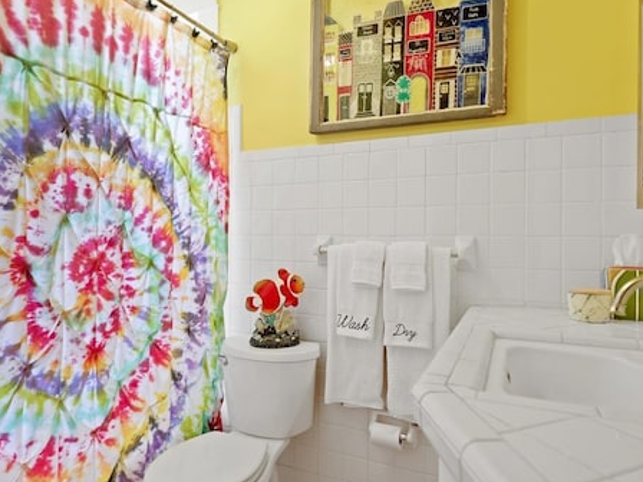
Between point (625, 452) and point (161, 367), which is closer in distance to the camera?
point (625, 452)

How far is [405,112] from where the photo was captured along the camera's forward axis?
155 cm

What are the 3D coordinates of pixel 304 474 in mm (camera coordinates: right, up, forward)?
(-70, -964, 1658)

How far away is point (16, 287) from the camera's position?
105cm

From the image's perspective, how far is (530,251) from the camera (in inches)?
54.4

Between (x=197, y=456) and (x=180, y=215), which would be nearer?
(x=197, y=456)

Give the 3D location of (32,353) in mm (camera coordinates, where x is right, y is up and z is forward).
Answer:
(-786, -305, 1079)

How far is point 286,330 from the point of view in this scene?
5.26 ft

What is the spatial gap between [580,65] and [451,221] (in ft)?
2.15

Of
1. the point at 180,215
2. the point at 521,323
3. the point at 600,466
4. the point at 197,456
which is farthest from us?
the point at 180,215

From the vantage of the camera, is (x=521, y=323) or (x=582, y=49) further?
(x=582, y=49)

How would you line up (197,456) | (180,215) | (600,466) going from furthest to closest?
(180,215), (197,456), (600,466)

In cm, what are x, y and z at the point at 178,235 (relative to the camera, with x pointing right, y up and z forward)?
(-55, 2, 154)

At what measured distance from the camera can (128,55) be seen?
136 centimetres

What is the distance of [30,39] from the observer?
1079 millimetres

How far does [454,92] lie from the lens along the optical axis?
1482 mm

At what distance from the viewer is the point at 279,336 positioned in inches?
62.1

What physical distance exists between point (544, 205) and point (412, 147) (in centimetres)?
50

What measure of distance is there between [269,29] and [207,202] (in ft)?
2.73

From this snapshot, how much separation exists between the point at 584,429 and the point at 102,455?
1.34 metres

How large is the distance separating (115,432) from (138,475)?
20cm

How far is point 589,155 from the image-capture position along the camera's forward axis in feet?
4.35

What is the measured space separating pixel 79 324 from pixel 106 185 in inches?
17.2
